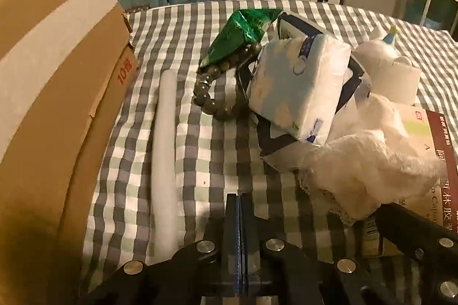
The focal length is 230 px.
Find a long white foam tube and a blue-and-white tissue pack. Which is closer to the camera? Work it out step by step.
Long white foam tube: pixel (164, 193), depth ≈ 14.3 cm
Blue-and-white tissue pack: pixel (295, 87), depth ≈ 11.0 cm
Depths: 11.0 < 14.3
Answer: blue-and-white tissue pack
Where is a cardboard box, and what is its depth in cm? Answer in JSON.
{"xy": [427, 127], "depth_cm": 11.4}
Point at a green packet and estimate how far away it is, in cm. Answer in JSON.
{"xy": [245, 26], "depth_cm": 18.5}
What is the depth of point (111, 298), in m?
0.047
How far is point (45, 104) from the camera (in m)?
0.095
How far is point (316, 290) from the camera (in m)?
0.050
